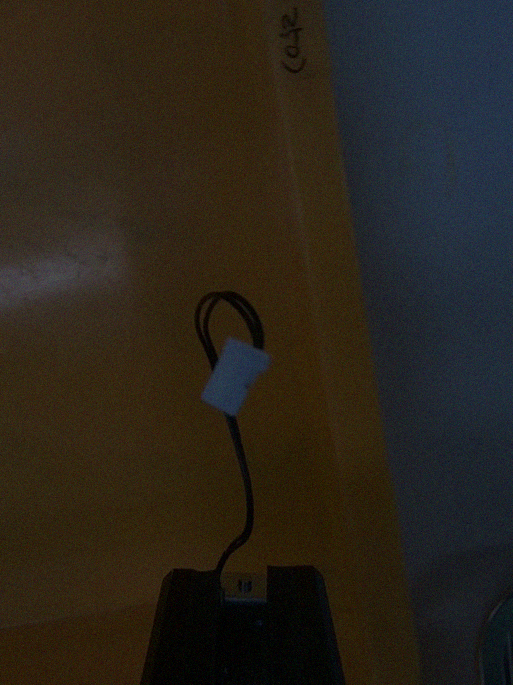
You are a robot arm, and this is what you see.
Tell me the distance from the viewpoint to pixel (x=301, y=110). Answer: 141 millimeters
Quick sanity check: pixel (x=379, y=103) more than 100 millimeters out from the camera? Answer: Yes
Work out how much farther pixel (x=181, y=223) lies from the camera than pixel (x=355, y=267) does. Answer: 58 millimeters
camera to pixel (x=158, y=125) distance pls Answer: 200 millimeters
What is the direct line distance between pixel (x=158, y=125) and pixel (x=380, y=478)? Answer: 158 millimeters
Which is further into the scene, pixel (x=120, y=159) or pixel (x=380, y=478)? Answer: Pixel (x=120, y=159)
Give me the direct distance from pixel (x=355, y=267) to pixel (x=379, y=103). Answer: 96 millimeters
